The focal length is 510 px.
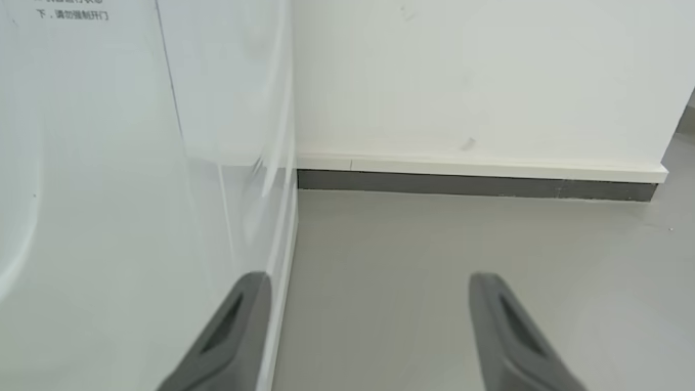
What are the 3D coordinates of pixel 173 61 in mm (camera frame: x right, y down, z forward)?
(-80, -61, 244)

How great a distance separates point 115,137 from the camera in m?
0.255

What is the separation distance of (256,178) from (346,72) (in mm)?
441

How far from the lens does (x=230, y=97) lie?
1.193 ft

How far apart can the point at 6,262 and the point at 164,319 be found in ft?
0.341

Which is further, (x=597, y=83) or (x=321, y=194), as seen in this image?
(x=321, y=194)

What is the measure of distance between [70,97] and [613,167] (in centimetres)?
90.6

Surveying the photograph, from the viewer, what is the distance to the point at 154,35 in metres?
0.229

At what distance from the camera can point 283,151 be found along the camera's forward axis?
26.49 inches

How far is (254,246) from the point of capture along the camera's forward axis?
46.5 centimetres

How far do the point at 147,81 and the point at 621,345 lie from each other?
698 millimetres

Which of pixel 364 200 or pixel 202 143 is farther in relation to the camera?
pixel 364 200

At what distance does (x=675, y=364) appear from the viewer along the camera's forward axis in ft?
2.120

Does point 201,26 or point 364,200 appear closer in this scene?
point 201,26

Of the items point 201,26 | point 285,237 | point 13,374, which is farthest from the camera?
point 285,237

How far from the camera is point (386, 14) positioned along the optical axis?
809mm

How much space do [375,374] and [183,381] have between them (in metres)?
0.592

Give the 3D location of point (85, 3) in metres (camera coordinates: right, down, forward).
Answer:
(-0.109, -0.079, 0.221)

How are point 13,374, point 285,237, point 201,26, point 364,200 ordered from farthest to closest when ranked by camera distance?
1. point 364,200
2. point 285,237
3. point 13,374
4. point 201,26

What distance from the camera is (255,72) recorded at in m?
0.458

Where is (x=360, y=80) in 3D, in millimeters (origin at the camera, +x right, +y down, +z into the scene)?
(22, -191, 872)

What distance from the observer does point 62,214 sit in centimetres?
28.2

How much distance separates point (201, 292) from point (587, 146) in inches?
31.22
